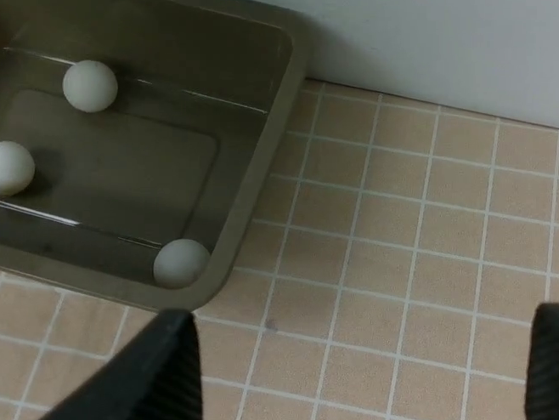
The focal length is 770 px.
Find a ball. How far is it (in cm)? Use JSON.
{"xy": [89, 83], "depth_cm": 59.0}
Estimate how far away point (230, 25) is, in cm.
55.4
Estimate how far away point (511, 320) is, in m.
0.533
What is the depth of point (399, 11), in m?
0.537
